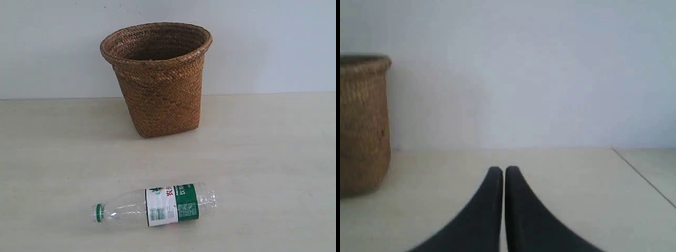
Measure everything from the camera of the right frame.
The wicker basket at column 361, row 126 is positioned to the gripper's left.
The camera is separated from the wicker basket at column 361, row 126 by 47 centimeters.
